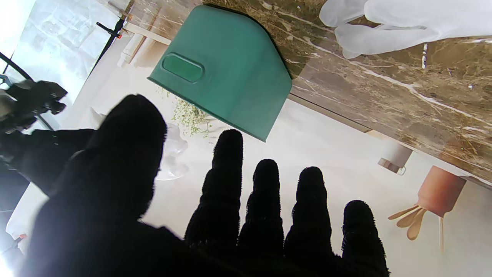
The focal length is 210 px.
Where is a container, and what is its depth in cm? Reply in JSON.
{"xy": [226, 73], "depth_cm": 28.6}
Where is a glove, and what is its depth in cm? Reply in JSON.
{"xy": [388, 24], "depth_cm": 16.4}
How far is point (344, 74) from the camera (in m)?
0.31
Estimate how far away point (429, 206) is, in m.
0.48
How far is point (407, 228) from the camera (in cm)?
48.1
